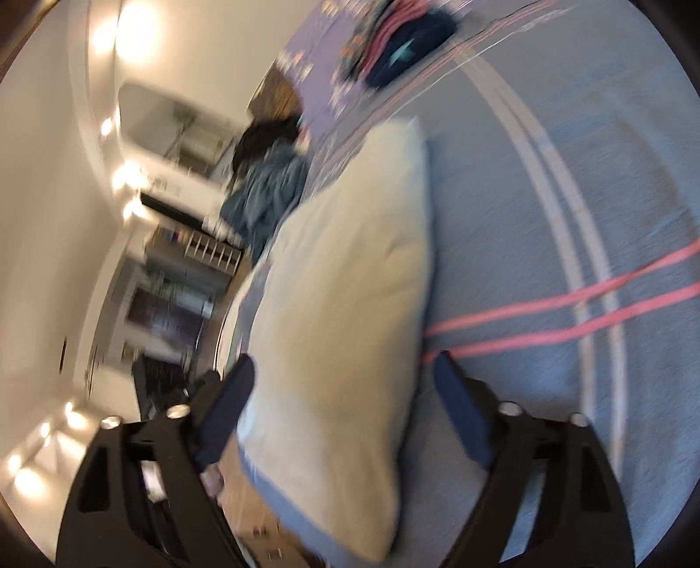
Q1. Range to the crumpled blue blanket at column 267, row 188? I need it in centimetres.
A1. roughly 94.8 centimetres

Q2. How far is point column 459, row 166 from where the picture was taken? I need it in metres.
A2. roughly 0.166 metres

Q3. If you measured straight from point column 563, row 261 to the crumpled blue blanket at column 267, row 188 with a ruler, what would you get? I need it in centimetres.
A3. roughly 101.3 centimetres

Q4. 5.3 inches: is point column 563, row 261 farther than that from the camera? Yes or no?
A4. no

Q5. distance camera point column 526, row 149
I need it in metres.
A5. roughly 0.121 metres

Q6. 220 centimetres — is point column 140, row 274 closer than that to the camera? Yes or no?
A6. no

